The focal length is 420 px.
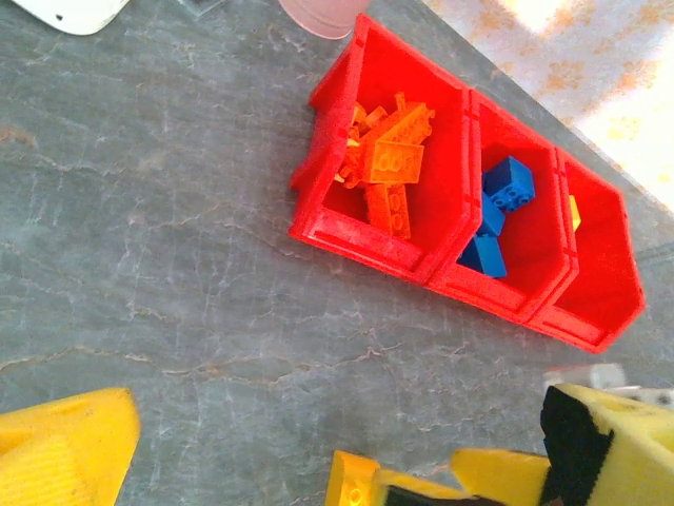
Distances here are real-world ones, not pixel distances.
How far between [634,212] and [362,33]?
59.3 centimetres

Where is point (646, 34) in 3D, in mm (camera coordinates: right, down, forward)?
(405, -283, 530)

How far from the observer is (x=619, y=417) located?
0.237 ft

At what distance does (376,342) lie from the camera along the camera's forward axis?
0.33 m

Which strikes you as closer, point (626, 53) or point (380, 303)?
point (380, 303)

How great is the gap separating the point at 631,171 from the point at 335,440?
71.7cm

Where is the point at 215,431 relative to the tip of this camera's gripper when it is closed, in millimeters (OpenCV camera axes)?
(-71, 72, 154)

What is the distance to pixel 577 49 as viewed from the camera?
565 millimetres

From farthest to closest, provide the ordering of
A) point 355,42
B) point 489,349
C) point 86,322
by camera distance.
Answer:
point 489,349 > point 355,42 > point 86,322

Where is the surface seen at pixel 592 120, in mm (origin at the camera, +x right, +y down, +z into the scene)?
(411, -210, 647)

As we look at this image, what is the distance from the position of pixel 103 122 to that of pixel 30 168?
0.05 meters

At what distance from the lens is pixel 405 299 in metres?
0.36

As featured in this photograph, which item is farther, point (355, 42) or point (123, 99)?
point (355, 42)

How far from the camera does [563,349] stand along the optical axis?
44.9 centimetres

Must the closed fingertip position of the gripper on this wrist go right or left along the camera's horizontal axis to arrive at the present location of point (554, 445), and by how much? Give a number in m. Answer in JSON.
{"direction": "right", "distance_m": 0.047}

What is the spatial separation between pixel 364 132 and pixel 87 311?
0.855 feet

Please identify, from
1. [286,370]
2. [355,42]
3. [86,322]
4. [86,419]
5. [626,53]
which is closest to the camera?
[86,419]

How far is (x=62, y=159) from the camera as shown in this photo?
252 mm

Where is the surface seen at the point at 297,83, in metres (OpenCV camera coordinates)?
(-0.031, -0.153, 0.372)

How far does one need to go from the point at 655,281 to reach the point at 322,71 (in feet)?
1.93

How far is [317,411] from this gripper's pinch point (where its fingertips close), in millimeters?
205

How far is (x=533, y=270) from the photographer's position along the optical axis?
37.9cm

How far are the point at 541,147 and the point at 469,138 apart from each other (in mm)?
114

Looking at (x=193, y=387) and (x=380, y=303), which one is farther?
(x=380, y=303)

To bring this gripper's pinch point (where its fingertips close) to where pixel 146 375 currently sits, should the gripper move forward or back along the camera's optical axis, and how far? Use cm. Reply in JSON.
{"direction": "forward", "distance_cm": 14.5}

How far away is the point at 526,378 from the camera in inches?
15.86

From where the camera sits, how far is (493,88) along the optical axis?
55.4 centimetres
